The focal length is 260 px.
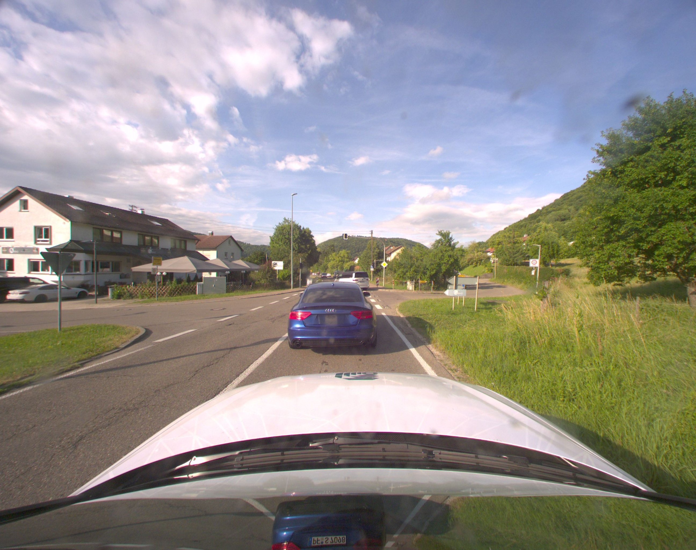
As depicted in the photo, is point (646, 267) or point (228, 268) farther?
point (228, 268)

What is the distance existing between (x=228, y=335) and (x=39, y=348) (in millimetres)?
4590

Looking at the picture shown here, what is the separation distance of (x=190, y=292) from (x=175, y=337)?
18.5m

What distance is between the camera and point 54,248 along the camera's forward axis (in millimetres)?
24718

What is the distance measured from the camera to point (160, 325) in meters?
9.25

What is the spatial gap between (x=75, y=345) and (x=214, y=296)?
1479cm

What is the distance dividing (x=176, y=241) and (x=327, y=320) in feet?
134

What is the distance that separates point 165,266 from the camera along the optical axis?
944 inches

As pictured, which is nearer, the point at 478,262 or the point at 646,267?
the point at 646,267

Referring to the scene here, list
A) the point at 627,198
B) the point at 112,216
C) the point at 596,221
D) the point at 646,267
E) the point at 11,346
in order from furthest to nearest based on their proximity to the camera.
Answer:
the point at 112,216 > the point at 596,221 > the point at 646,267 > the point at 627,198 > the point at 11,346

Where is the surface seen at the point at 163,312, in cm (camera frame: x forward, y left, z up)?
(1331, 968, -195)

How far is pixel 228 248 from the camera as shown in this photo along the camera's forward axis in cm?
5243

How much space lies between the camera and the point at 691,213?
354 inches

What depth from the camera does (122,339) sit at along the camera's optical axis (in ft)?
22.2

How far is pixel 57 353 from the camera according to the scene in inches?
231

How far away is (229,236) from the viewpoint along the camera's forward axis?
52132 millimetres

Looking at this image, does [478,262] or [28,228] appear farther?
[478,262]

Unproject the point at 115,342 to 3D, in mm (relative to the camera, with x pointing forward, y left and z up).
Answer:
(6387, 5832, -1674)

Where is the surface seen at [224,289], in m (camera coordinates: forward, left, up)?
(23.66, 11.66, -1.41)

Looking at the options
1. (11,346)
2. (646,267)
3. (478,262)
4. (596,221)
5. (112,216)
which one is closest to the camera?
(11,346)

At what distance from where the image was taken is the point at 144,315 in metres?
12.4

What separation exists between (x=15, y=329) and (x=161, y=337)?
8.21 metres

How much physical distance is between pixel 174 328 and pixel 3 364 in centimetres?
338
